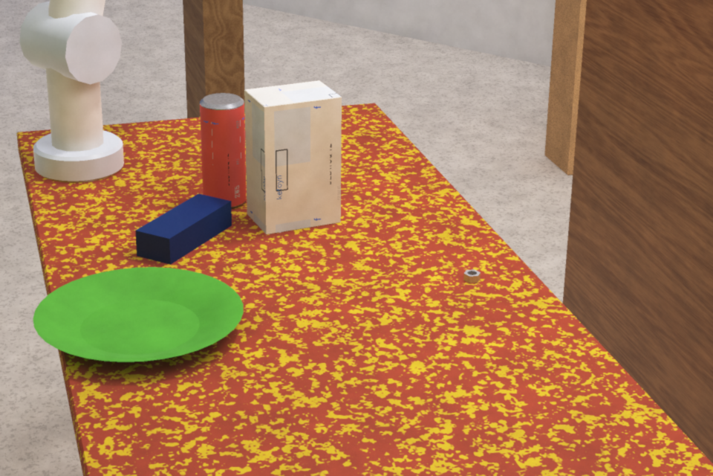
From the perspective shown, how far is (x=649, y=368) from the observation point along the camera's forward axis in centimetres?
206.5

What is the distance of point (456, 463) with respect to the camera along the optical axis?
1.211 meters

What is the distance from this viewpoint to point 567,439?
1.248 meters

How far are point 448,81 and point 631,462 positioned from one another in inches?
125.61

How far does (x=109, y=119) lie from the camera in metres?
3.975

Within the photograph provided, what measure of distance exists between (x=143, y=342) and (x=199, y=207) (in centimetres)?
28.2

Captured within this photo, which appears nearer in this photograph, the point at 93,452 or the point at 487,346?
the point at 93,452

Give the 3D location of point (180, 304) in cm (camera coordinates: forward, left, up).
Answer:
(147.3, 18.4, -6.9)

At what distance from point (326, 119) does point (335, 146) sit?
36mm

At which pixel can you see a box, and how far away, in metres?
(293, 156), 1.625 metres

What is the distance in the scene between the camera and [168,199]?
68.69 inches

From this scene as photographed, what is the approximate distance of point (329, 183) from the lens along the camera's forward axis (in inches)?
65.28

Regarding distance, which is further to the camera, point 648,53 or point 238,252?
point 648,53

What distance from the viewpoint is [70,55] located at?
1.719 meters

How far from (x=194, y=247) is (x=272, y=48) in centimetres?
309.3

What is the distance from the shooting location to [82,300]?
146.4 cm

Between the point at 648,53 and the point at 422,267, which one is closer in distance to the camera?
the point at 422,267

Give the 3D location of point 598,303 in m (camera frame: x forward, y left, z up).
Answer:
(2.214, -0.380, -0.102)

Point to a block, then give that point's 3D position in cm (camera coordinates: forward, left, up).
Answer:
(183, 228), at (158.5, 19.4, 1.0)
